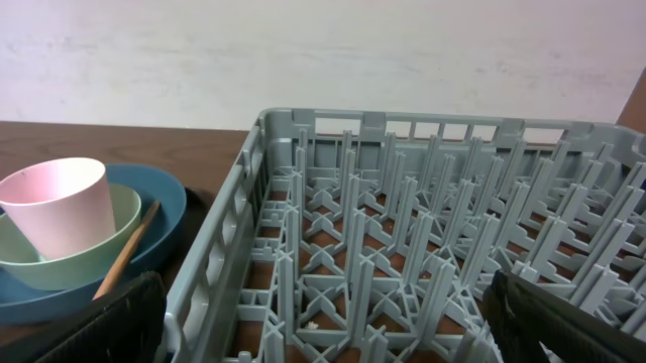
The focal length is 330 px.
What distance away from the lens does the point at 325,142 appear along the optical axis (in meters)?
0.42

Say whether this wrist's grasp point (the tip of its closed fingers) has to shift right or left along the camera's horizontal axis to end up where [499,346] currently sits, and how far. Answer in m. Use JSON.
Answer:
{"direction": "right", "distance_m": 0.049}

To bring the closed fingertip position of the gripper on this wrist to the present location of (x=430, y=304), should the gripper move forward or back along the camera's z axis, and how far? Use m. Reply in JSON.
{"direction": "forward", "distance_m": 0.136}

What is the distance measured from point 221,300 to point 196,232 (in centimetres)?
15.2

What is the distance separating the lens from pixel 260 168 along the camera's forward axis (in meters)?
0.37

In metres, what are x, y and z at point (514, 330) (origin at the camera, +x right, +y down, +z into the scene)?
(0.050, 0.038, 0.083)

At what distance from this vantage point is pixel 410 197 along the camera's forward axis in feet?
1.00

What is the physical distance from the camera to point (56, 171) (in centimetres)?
29.3

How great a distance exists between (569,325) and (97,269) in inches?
12.77

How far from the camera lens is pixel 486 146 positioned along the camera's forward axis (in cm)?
42.7

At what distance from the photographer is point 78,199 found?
0.26 meters

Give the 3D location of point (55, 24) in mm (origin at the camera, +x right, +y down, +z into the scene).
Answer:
(-429, -251, 525)

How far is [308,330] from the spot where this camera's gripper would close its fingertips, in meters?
0.17

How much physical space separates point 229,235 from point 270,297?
62 millimetres

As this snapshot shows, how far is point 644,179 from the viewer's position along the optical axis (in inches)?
13.36

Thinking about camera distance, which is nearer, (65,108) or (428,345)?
(428,345)

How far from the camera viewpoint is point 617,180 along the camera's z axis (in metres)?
0.40

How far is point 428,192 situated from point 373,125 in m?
0.11

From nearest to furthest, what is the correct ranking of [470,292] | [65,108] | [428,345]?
[428,345], [470,292], [65,108]

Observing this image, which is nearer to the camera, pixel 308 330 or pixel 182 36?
pixel 308 330

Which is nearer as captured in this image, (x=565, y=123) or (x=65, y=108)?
(x=565, y=123)

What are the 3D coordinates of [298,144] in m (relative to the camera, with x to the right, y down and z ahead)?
(-0.028, -0.045, 0.421)

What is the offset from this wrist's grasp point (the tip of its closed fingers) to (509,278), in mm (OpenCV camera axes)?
(50, -9, -9)

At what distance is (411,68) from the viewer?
552 millimetres

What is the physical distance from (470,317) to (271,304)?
16.3 cm

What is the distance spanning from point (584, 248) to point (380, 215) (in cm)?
21.8

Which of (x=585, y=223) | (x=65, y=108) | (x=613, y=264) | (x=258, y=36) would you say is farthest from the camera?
(x=65, y=108)
